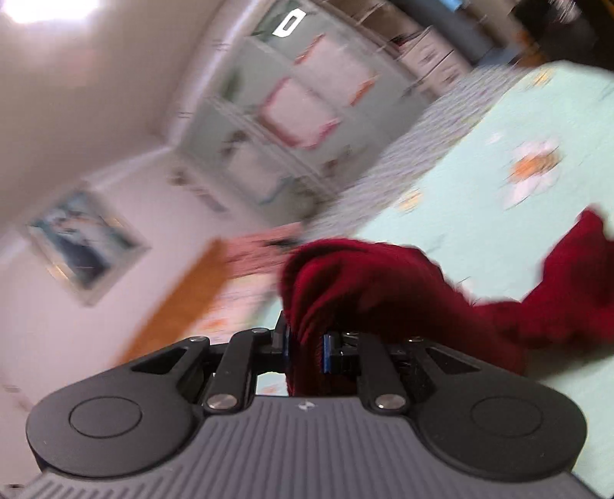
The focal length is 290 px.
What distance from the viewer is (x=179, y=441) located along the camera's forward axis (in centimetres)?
4.1

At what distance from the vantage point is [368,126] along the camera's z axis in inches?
87.43

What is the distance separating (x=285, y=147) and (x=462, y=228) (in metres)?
2.287

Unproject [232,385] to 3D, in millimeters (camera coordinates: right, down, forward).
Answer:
(-19, 32, 62)

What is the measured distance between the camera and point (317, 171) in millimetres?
2550

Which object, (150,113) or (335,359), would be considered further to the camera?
(150,113)

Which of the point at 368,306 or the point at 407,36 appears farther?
the point at 407,36

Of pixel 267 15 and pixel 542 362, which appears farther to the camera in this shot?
pixel 267 15

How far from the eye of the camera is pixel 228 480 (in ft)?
0.113

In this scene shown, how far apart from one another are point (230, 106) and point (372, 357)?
109.73 inches

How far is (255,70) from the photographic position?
2117 millimetres

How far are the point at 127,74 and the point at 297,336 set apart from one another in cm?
263.3

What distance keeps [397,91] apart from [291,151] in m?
1.086

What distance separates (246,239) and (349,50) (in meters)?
1.731

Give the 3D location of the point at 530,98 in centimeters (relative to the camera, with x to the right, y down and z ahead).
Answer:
(51.5, -36.5, 44.8)

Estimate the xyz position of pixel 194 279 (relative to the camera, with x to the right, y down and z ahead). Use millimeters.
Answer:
(-799, 180, 1829)

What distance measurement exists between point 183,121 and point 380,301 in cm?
303.5

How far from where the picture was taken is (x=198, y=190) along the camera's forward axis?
2661 mm

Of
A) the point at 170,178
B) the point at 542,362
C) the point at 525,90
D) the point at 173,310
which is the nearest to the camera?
the point at 542,362

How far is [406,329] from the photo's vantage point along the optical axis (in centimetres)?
11.1

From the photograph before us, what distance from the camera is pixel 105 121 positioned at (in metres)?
1.821

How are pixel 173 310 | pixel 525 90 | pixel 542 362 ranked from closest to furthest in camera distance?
pixel 542 362, pixel 525 90, pixel 173 310

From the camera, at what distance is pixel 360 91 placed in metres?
2.069
